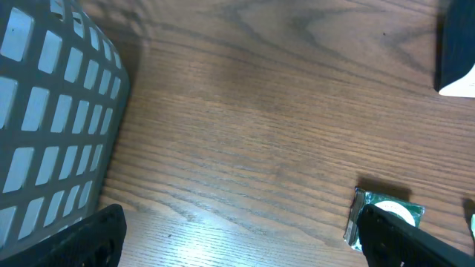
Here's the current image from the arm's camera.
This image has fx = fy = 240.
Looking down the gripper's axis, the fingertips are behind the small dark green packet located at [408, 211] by 0.12 m.
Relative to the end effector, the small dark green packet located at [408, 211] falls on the right.
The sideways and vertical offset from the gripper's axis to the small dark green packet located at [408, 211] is 0.18 m right and 0.11 m down.
